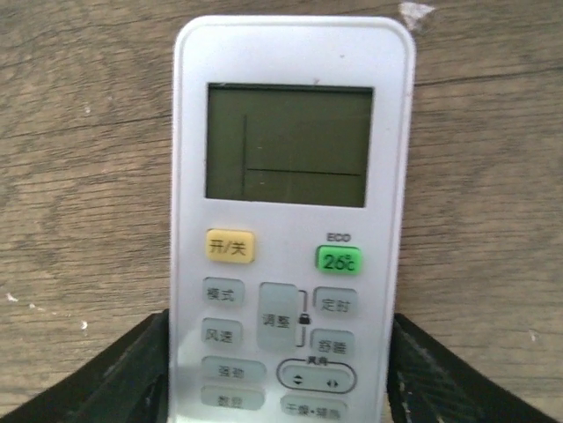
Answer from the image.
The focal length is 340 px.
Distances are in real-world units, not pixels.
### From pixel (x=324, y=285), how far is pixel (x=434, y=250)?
35 mm

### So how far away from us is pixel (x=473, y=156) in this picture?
90 mm

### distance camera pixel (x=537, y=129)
87 mm

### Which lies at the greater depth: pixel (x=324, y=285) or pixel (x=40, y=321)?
pixel (x=40, y=321)

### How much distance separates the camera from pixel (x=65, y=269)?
105 mm

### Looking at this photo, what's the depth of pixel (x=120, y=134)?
99 mm

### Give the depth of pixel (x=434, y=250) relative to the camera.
93 mm

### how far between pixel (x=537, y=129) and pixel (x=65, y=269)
139 mm

